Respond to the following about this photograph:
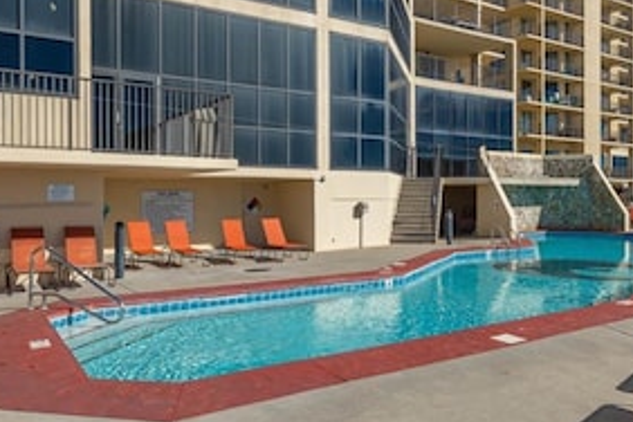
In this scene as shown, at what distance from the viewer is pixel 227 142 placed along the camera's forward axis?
15.6m

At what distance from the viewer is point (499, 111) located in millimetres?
28701

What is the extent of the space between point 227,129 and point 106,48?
3361mm

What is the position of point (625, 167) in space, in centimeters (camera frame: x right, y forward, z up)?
(2486, 4289, 353)

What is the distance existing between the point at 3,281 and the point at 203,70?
7.04 meters

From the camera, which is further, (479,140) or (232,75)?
(479,140)

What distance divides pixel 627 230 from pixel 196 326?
2199 centimetres

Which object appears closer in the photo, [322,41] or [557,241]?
[322,41]

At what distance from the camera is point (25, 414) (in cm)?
492

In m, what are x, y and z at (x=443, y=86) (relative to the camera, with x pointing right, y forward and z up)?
(6.23, 26.65, 5.98)

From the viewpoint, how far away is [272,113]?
1695 centimetres

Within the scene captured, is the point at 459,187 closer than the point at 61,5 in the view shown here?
No

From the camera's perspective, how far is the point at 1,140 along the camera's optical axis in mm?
11412

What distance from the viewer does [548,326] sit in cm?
711

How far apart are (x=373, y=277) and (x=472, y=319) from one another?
3068 millimetres

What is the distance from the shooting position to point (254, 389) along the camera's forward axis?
207 inches

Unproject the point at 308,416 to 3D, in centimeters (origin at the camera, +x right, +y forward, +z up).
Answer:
(-3, 462, -165)

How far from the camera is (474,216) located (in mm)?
27854

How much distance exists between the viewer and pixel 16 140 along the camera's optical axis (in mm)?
11594

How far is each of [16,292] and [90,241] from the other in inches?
66.3

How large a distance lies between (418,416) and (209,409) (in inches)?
67.5

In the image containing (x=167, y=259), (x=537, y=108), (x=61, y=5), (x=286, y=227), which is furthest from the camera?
(x=537, y=108)

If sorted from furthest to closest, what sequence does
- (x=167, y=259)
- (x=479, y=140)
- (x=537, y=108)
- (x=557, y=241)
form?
(x=537, y=108)
(x=479, y=140)
(x=557, y=241)
(x=167, y=259)
